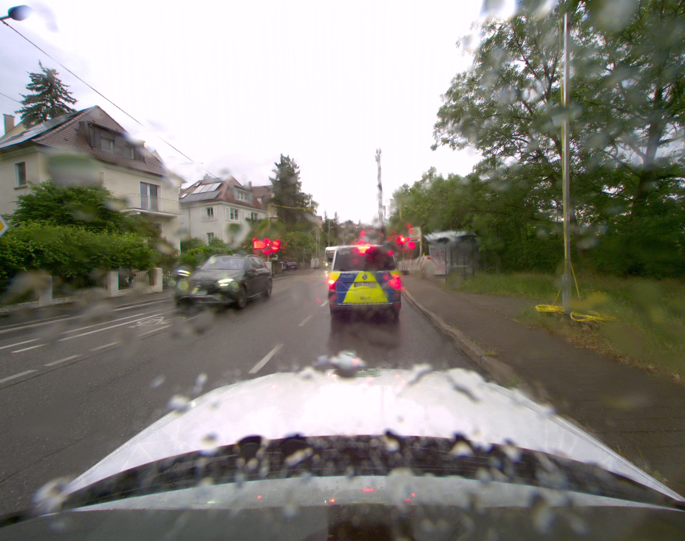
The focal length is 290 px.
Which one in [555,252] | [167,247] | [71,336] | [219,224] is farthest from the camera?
[219,224]

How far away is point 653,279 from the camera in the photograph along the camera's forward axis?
33.0 ft

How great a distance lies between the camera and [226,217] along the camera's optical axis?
35.3 m

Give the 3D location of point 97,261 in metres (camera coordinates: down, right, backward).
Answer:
(-0.37, -9.48, -11.61)

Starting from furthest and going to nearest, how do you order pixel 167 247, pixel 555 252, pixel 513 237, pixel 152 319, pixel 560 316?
pixel 167 247, pixel 513 237, pixel 555 252, pixel 152 319, pixel 560 316

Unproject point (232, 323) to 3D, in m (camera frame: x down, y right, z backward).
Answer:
(1.28, -2.66, -7.21)

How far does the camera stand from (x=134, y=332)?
644 centimetres

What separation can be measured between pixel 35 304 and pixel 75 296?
1195 millimetres

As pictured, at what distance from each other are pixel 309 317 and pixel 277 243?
22405mm

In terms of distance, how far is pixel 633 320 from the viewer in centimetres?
428

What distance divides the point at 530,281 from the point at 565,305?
890 cm

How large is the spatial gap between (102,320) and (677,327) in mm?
11689

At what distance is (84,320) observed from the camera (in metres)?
8.07

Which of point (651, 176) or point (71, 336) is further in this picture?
point (651, 176)

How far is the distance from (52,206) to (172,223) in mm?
10915

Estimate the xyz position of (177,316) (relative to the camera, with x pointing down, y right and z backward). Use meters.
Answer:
(1.25, -4.54, -8.27)

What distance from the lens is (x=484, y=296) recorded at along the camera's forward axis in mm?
10070

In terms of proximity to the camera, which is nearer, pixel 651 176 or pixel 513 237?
pixel 651 176

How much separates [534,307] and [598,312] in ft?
3.36

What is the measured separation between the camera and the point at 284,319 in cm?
789

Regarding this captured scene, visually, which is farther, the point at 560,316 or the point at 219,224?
the point at 219,224

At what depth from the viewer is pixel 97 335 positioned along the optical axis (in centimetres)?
623

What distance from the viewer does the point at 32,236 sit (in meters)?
9.50
